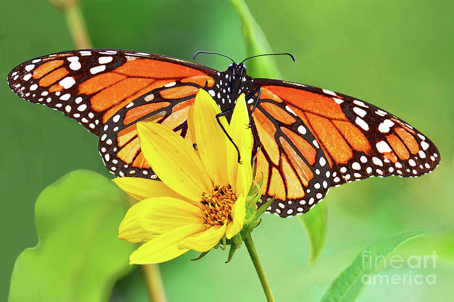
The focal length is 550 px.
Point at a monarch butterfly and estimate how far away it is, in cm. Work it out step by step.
Location: (277, 109)
Edges: (8, 76), (438, 163)
Size in the image = √((438 − 8)² + (163 − 76)²) = 439 px
Real size ≈ 10.7 cm
Distance = focal length × real size / size in the image = 550 × 10.7 / 439 = 13.4 cm
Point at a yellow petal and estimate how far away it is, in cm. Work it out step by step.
Location: (243, 147)
Edges: (239, 194), (240, 94)
Size in the image = √((240 − 239)² + (194 − 94)²) = 100 px
Real size ≈ 1.9 cm
Distance = focal length × real size / size in the image = 550 × 1.9 / 100 = 10.4 cm
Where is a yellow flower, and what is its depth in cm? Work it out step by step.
Location: (189, 184)
Edges: (145, 262), (242, 95)
Size in the image = √((242 − 145)² + (262 − 95)²) = 193 px
Real size ≈ 4.0 cm
Distance = focal length × real size / size in the image = 550 × 4.0 / 193 = 11.4 cm
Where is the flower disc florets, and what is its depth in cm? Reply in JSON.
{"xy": [218, 205], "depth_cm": 11.3}
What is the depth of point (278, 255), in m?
0.176
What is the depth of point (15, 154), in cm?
17.4
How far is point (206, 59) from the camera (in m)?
0.187
